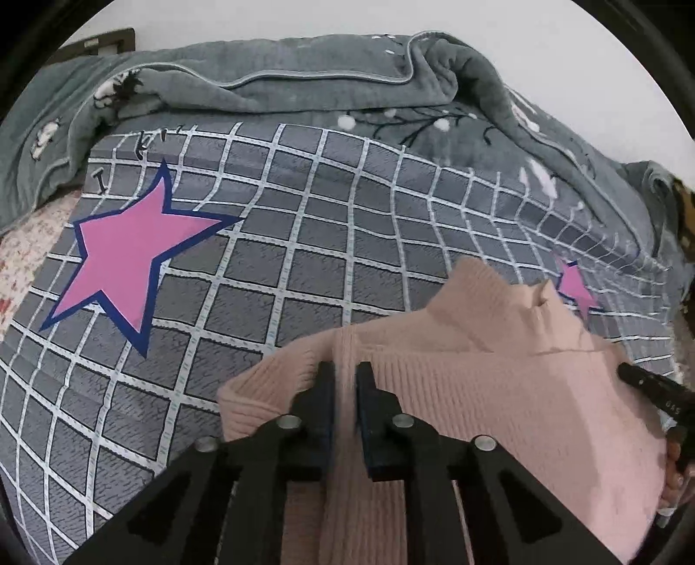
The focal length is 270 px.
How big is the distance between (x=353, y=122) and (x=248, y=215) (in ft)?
0.529

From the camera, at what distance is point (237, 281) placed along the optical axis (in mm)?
158

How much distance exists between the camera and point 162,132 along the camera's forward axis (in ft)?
0.576

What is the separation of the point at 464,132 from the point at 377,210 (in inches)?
6.00

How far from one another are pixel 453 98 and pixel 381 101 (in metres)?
0.099

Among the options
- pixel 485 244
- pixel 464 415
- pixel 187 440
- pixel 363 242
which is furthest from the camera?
pixel 485 244

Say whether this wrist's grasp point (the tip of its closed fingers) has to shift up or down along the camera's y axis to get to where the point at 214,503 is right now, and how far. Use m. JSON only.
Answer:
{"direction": "down", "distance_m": 0.017}

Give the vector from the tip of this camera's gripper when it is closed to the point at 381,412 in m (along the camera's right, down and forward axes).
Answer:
(0.013, 0.003, -0.044)

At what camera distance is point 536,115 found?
28.9 cm

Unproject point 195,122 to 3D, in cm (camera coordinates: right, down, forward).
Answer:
(-14.9, -18.1, 19.3)

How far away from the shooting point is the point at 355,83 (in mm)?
223

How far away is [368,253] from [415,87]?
0.734ft

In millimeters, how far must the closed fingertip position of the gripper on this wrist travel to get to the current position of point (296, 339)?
33

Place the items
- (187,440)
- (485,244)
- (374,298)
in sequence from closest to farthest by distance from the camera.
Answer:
(187,440) < (374,298) < (485,244)

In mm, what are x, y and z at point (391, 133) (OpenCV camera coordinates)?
(53, -186, 249)

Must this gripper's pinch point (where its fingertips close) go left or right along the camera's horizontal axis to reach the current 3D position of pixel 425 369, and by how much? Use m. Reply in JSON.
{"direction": "right", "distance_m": 0.044}

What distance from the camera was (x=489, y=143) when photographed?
0.243m

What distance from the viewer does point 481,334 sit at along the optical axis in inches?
6.52

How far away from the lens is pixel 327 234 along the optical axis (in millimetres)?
200

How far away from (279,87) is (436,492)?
331 mm

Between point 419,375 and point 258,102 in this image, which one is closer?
point 419,375

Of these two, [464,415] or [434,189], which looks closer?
[464,415]

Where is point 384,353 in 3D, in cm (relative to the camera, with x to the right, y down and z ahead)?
(2.1, 2.6, 13.5)

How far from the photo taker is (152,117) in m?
0.186

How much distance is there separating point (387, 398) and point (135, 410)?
0.123m

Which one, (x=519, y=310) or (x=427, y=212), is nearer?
(x=519, y=310)

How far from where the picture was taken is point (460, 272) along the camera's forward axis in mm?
186
